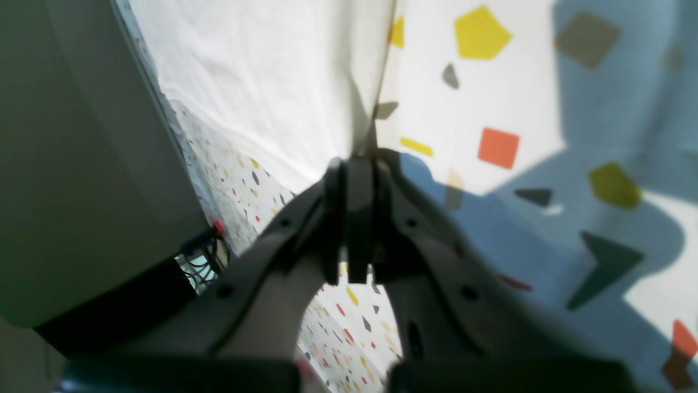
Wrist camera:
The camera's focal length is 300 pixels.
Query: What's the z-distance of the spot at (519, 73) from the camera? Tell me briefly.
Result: Along the camera's viewing axis, the spot at (519, 73) is 65 millimetres out.
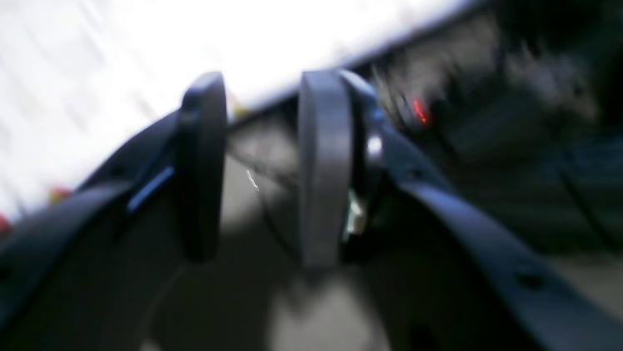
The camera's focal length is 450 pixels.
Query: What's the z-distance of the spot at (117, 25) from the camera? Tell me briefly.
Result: Along the camera's viewing axis, the spot at (117, 25) is 218 millimetres out.
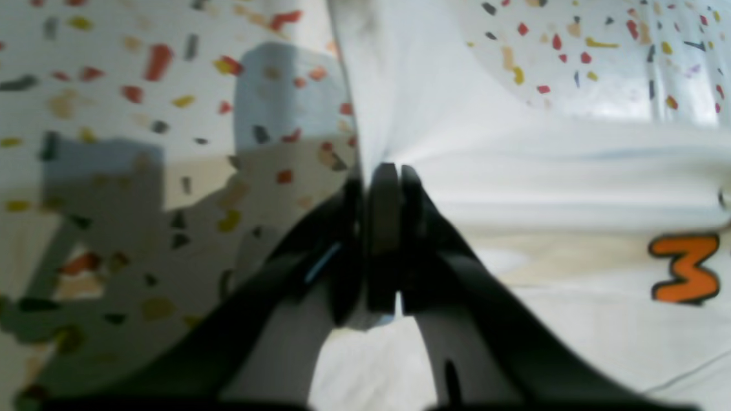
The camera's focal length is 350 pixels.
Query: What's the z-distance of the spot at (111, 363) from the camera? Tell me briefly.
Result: Along the camera's viewing axis, the spot at (111, 363) is 156 millimetres out.
